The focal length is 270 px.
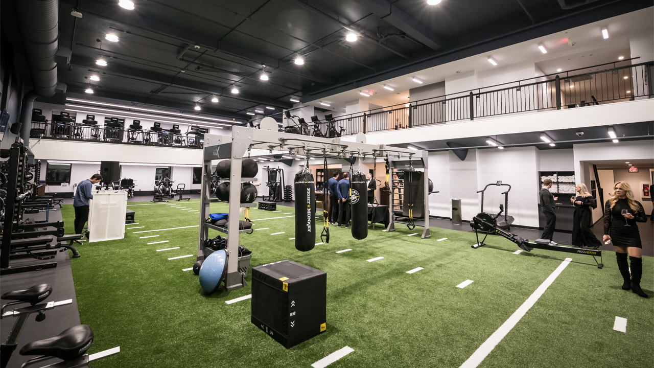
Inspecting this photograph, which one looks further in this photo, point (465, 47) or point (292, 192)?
point (292, 192)

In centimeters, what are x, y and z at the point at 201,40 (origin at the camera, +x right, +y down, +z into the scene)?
(-428, -487, 918)

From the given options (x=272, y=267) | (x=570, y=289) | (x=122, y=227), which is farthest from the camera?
(x=122, y=227)

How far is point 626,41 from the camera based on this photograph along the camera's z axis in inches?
312

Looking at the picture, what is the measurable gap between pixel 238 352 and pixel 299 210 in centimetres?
173

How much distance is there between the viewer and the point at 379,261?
203 inches

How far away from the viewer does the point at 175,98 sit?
1617cm

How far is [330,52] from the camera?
1037 cm

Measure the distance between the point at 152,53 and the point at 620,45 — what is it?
1579 centimetres

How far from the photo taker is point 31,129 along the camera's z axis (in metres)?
12.6

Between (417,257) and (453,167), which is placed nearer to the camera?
(417,257)

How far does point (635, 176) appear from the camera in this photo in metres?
12.1

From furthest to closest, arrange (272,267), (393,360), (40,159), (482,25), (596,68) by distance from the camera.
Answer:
(40,159), (596,68), (482,25), (272,267), (393,360)

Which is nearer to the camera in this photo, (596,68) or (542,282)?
(542,282)

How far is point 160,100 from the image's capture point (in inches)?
649

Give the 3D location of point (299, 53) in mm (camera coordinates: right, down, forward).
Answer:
(-1075, -5041, 10430)

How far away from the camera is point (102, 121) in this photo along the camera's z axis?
1903 cm

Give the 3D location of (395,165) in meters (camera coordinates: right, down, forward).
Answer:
(2.06, -0.56, 8.09)

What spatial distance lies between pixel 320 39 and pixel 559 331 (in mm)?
9585

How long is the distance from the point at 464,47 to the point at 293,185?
1371 centimetres

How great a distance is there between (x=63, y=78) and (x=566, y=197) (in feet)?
68.5

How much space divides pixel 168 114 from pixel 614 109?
2239 centimetres

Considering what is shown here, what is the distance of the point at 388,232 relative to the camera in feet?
26.1
